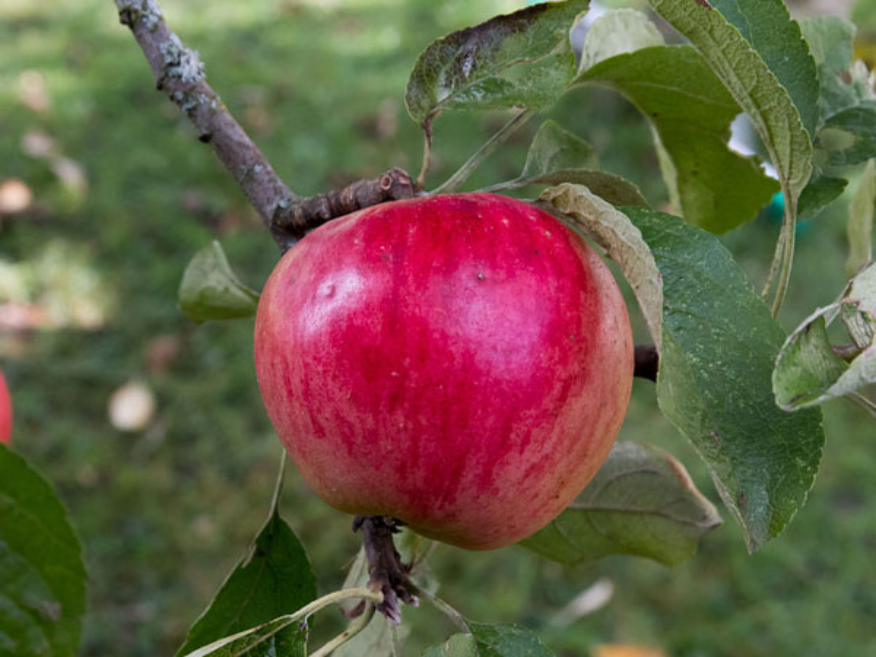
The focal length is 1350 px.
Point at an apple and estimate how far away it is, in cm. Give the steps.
Pixel: (446, 364)
Endpoints: (256, 320), (624, 405)
Size in pixels = √((624 − 256)² + (405 − 320)²) = 378 px
Real size ≈ 7.9 cm
Depth = focal length × real size ÷ size in pixels = 1350 × 7.9 ÷ 378 = 28.2 cm
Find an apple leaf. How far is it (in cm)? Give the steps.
Pixel: (727, 380)
Endpoints: (669, 216), (783, 529)
Size in pixels = √((783 − 669)² + (529 − 216)²) = 333 px
Real size ≈ 6.6 cm
Depth = focal length × real size ÷ size in pixels = 1350 × 6.6 ÷ 333 = 26.8 cm
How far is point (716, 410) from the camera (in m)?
0.27
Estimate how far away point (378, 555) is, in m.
0.31
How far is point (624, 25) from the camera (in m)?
0.34
